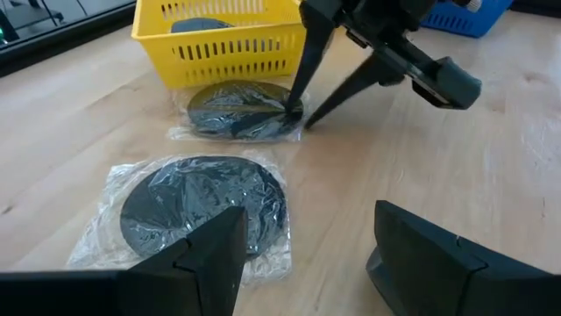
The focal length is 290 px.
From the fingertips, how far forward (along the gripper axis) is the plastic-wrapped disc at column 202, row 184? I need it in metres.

About 0.073 metres

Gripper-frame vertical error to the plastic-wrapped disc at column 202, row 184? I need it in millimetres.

23 millimetres down

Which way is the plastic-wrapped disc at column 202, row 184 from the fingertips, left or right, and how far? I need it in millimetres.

63 millimetres left

